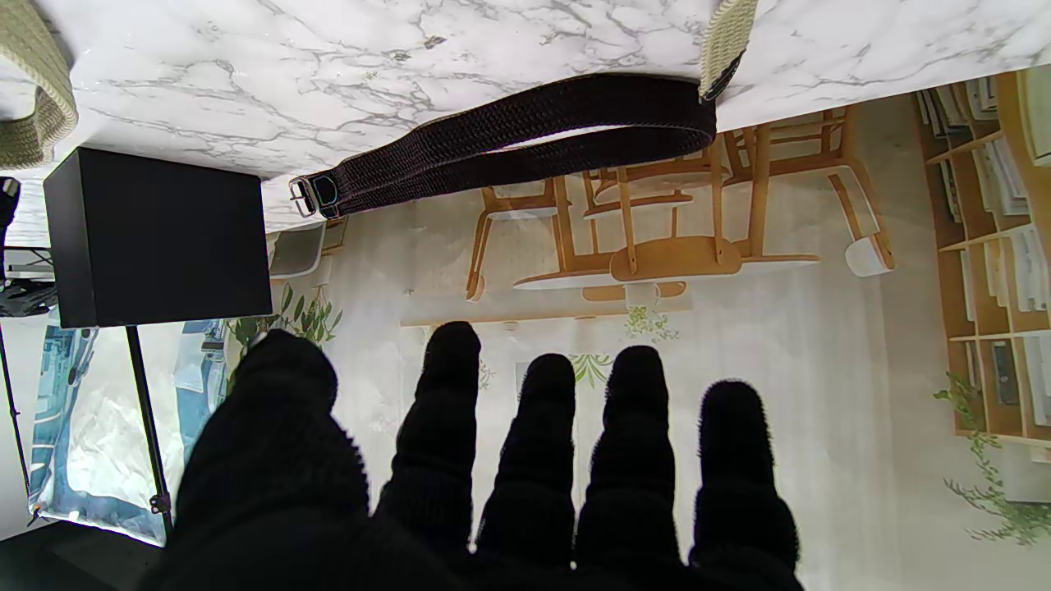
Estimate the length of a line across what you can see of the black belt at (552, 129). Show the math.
Real size ≈ 36.7 cm
Opposite edges: (323, 170), (714, 101)
Apparent size = √((714 - 323)² + (170 - 101)²) = 397 px
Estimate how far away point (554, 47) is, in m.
0.260
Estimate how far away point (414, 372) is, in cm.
79.4
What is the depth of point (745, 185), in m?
0.622
